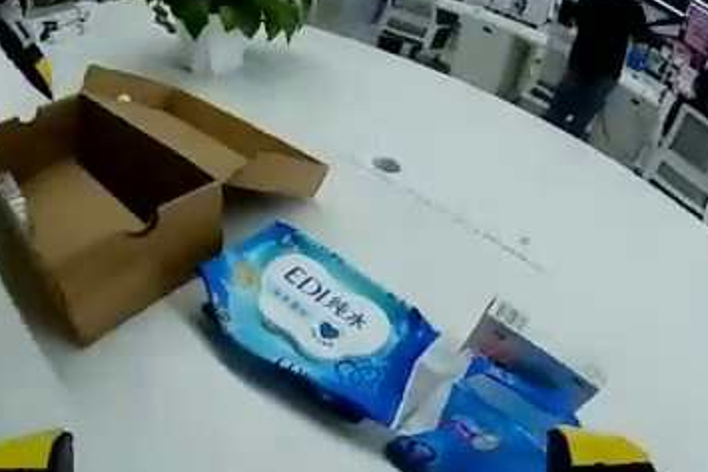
To keep the long white barcoded carton located at (503, 335) in the shot while discarding one half, right or left, which half goes?
=> Left
Rotating the image by a full turn, which half holds the box located at (122, 166), right or left?
=> Left
